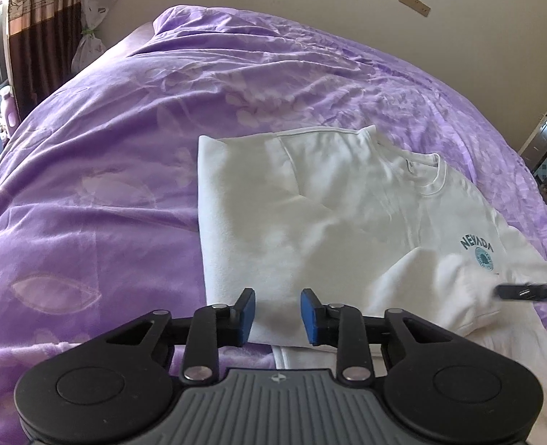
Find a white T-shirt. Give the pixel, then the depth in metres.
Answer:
[313, 205], 0.248 metres

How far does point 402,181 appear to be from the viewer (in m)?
0.37

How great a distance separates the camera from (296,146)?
33.7 centimetres

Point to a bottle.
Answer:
(7, 108)

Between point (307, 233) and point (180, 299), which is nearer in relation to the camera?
point (180, 299)

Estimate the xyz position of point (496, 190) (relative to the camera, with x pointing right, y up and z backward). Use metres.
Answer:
(0.555, 0.084, -0.496)

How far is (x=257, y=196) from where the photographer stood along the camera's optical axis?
24.0 centimetres

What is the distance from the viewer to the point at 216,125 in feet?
1.01

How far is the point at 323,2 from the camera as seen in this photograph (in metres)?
1.24

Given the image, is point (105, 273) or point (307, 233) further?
point (307, 233)

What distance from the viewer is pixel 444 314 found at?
194 mm

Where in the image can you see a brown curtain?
[42,36]

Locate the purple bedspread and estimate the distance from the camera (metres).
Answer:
(114, 151), 0.226 metres

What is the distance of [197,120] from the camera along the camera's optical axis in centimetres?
29.5

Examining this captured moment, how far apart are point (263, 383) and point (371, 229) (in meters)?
0.26

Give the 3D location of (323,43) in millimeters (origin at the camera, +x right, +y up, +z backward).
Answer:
(161, 593, -736)

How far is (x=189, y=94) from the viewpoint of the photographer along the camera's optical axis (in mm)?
295

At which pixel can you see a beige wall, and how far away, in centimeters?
[349, 10], 126.6 centimeters

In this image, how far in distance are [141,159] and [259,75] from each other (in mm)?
259

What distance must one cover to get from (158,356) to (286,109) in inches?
15.04

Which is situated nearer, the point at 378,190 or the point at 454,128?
the point at 378,190

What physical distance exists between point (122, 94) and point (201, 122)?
10.8cm
